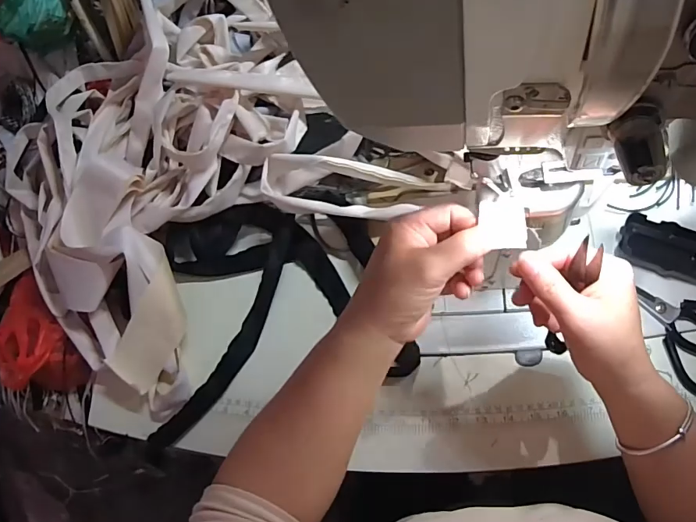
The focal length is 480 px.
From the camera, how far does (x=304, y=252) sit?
0.538m

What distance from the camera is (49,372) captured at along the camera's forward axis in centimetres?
53.7

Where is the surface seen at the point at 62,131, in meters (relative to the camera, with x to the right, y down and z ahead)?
(-0.387, -0.149, 0.540)

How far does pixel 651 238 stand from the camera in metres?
0.432

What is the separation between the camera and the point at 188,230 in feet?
1.835

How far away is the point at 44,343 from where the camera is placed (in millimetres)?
516

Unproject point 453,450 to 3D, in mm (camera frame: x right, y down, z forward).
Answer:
(89, 178, 412)

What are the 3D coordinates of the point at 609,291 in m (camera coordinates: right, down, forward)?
(0.162, 0.024, 0.271)

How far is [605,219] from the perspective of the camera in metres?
0.451

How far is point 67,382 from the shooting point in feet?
1.798

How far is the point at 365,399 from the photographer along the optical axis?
0.337 meters

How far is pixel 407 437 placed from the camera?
42.7 centimetres
